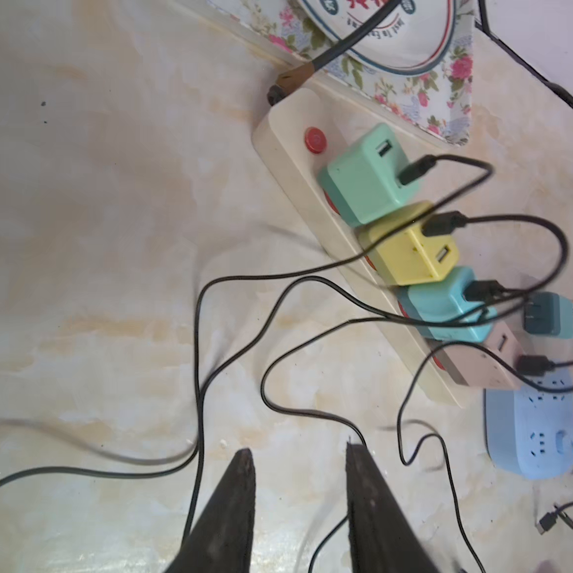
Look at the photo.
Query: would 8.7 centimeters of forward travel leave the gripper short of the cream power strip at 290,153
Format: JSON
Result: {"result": true}
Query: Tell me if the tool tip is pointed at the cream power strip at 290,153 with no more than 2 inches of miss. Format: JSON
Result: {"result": false}
